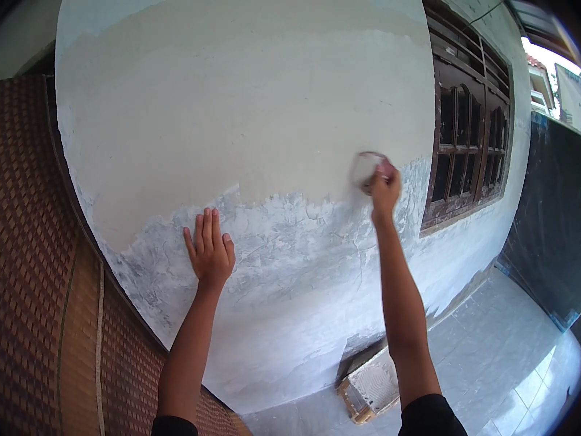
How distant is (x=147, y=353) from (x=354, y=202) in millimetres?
762

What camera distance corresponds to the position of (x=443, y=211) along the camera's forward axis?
77.6 centimetres

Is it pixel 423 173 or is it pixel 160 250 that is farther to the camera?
pixel 423 173

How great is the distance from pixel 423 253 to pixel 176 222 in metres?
0.852

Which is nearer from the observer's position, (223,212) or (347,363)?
(223,212)

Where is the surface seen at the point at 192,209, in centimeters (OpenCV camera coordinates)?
(-18.9, -1.8, 40.1)

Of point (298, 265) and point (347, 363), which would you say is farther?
point (347, 363)

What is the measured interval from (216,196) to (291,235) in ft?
0.631

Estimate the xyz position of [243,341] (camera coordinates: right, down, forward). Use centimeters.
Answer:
(-15.0, 40.7, 64.4)

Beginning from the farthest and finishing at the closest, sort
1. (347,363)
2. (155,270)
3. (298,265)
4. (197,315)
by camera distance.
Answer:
(347,363) > (298,265) > (155,270) > (197,315)

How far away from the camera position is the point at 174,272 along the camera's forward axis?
1.461ft

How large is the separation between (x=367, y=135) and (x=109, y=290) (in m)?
0.768

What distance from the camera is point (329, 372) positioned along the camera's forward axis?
3.388 feet

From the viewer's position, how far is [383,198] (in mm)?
419

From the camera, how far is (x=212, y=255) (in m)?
0.425

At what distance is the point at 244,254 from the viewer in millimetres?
484

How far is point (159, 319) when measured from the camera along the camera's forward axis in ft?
1.608

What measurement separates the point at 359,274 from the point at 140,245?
24.10 inches

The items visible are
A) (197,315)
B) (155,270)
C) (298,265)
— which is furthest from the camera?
(298,265)

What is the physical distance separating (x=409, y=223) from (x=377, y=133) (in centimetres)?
33.3

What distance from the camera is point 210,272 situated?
16.85 inches

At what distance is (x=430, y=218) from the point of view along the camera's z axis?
749 millimetres

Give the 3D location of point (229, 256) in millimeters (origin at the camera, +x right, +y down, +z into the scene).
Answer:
(-127, 80, 446)
